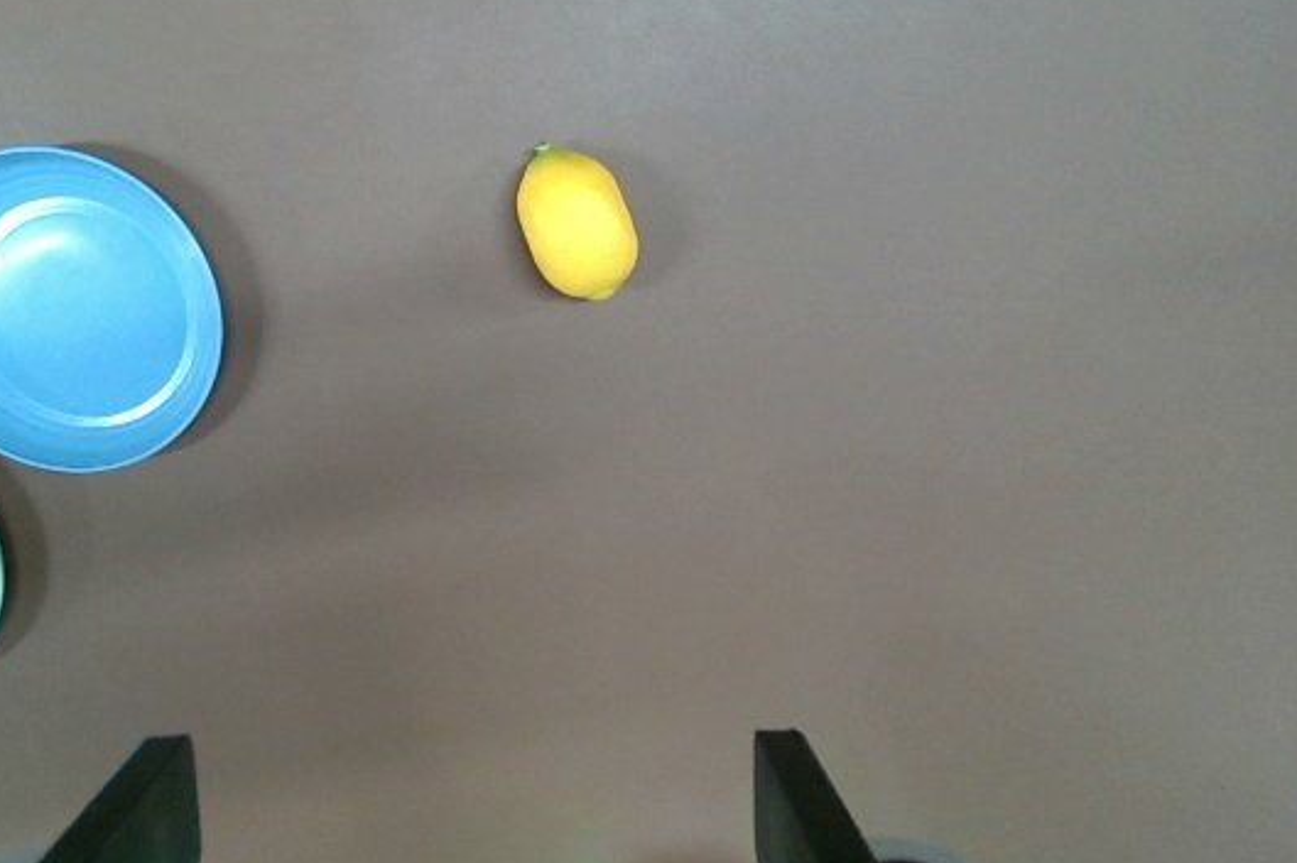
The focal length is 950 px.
Q: What's the minimum gripper opening that fits around the lemon? Measure in centimetres. No need to be exact. Return JSON.
A: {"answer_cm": 6}
Q: wondering how long the lemon is
Measure in centimetres. No need to be exact. Return JSON.
A: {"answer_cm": 9}
Q: Which of the blue plate @ 57,312 or the lemon is the shorter distance from the camera? Return JSON.
A: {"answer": "lemon"}
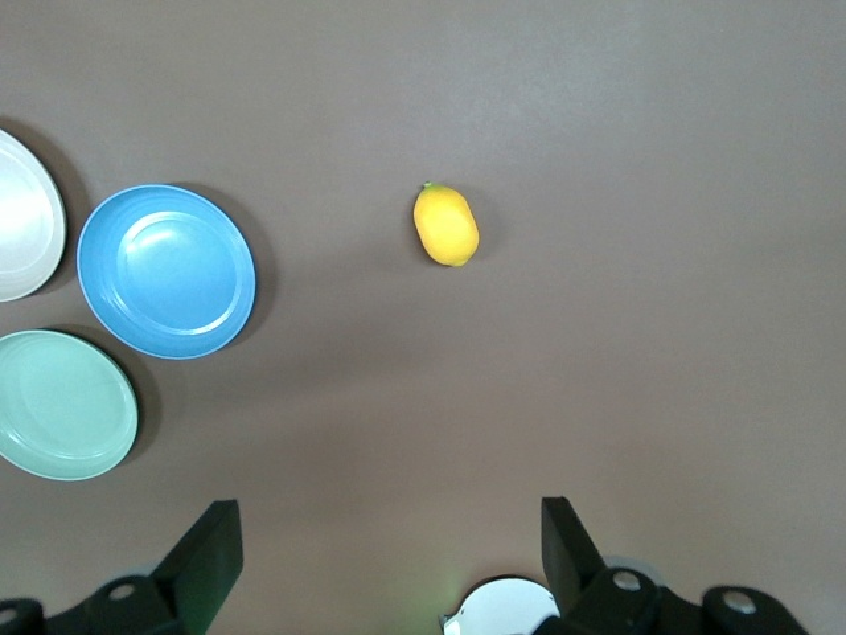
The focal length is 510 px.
Q: What's the minimum gripper opening that fits around the blue plate @ 165,267? Measure in centimetres. No need to be exact. Return JSON.
A: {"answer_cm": 20}
Q: Which of the blue plate @ 165,267 or the lemon is the shorter distance from the camera? Return JSON.
A: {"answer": "lemon"}
